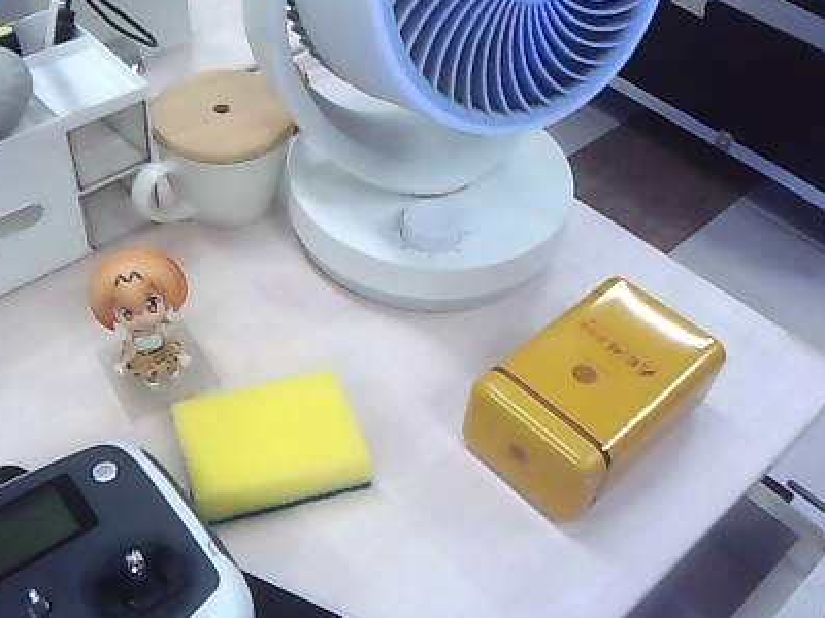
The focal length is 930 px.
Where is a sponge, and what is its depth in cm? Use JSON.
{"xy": [279, 443], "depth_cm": 53.0}
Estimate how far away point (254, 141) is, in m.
0.646
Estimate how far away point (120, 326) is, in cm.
54.8
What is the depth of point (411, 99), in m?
0.504
